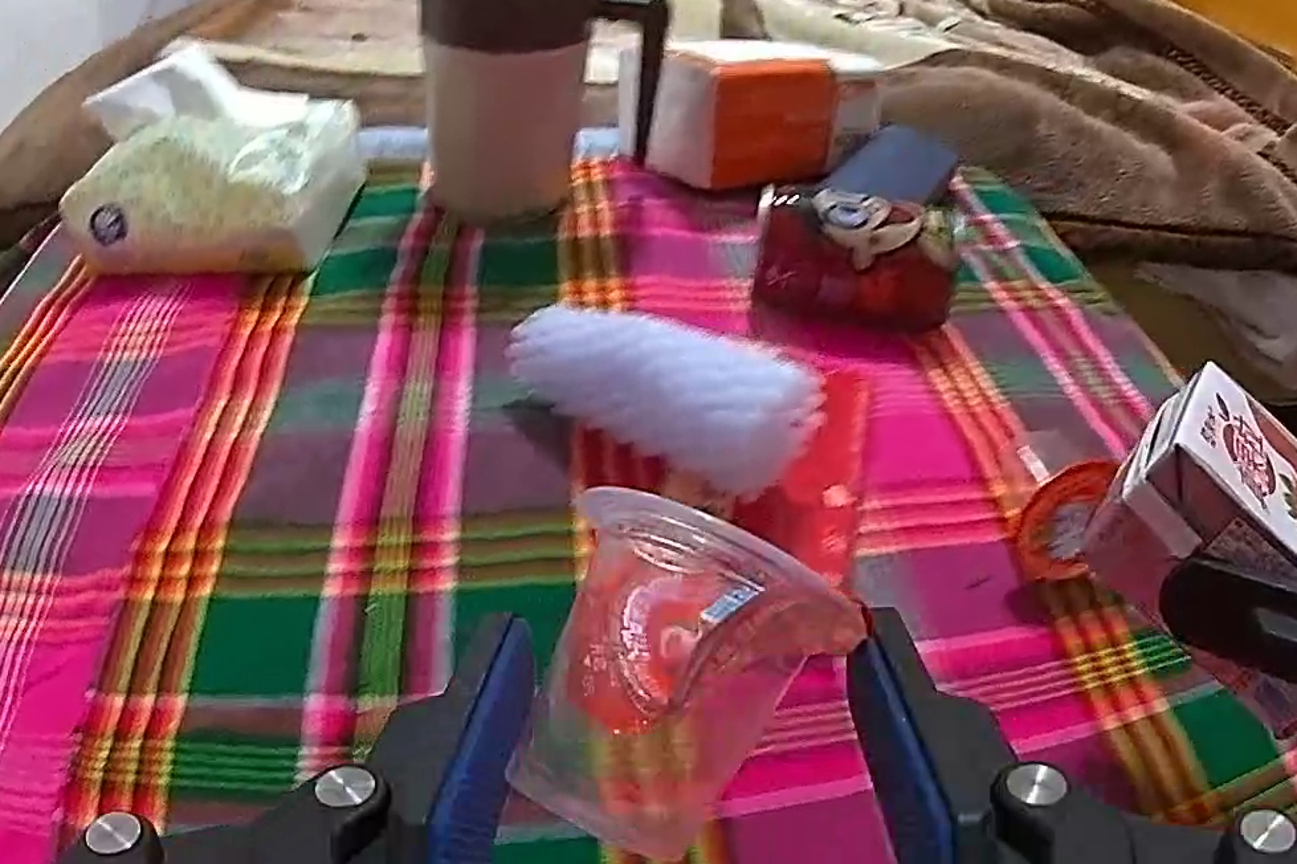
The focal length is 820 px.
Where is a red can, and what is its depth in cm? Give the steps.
Pixel: (861, 257)
Edges: (760, 242), (956, 273)
Apparent span = sqrt((956 - 760)^2 + (273 - 242)^2) = 198 px
Physical span ≈ 8.2 cm
Depth = focal length * physical span / apparent span = 820 * 8.2 / 198 = 34.0 cm
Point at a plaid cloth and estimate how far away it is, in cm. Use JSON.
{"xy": [184, 526], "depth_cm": 22.2}
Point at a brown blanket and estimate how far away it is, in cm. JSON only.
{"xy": [1155, 137], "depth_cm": 71.4}
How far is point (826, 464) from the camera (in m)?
0.253
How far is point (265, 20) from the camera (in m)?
0.787
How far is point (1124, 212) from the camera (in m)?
0.685
